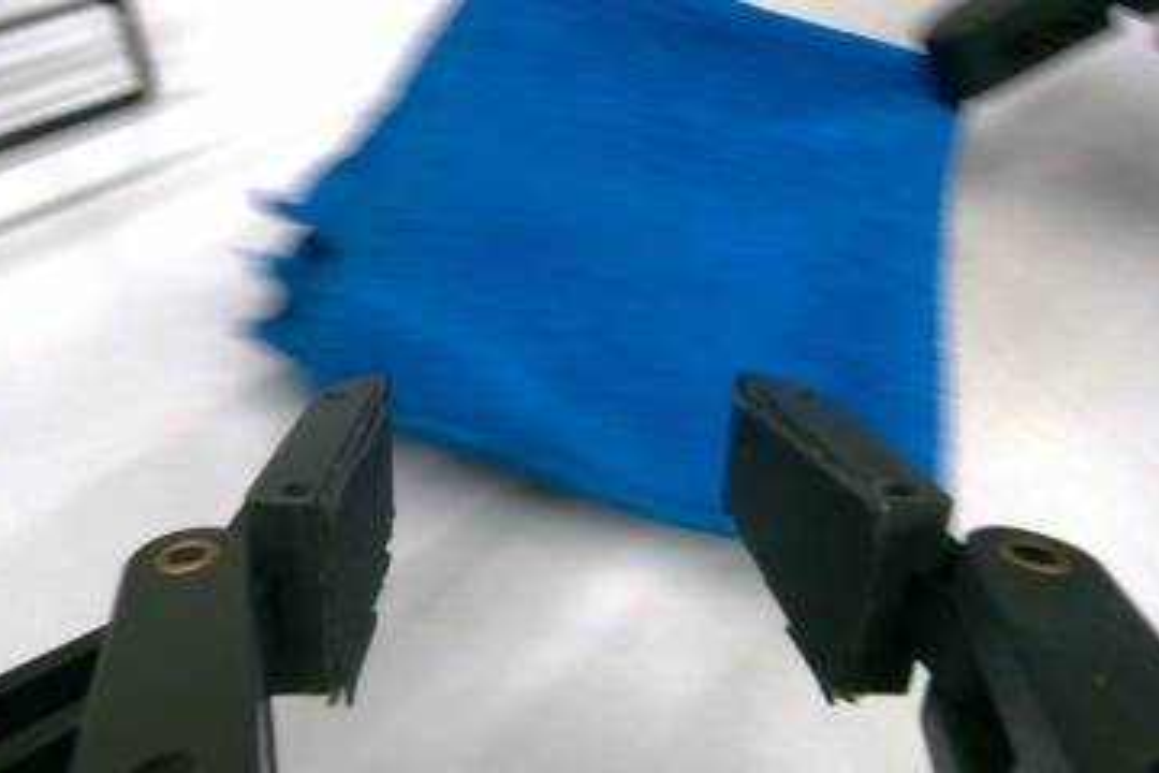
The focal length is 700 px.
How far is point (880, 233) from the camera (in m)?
0.185
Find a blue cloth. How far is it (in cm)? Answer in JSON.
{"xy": [626, 217], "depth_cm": 18.0}
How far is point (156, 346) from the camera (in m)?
0.165
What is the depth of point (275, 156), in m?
0.200
